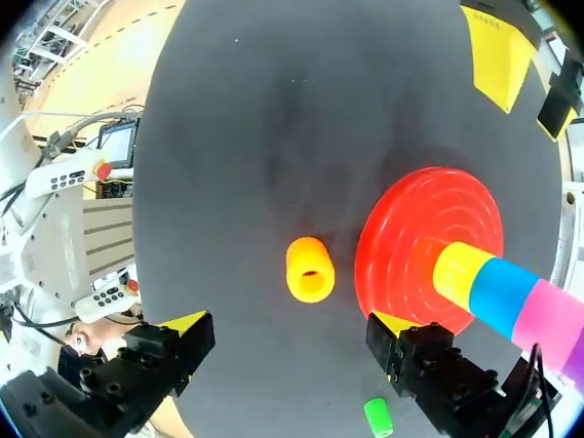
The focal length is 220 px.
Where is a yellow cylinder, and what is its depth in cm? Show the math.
Position in the image: (309, 267)
Endpoints: (286, 270), (334, 270)
Span in pixels = 334 - 286 = 48 px
Real span ≈ 2.6 cm
Depth = focal length * real span / span in pixels = 220 * 2.6 / 48 = 11.9 cm
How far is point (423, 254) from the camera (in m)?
0.14
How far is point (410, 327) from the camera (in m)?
0.07
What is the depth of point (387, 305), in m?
0.15
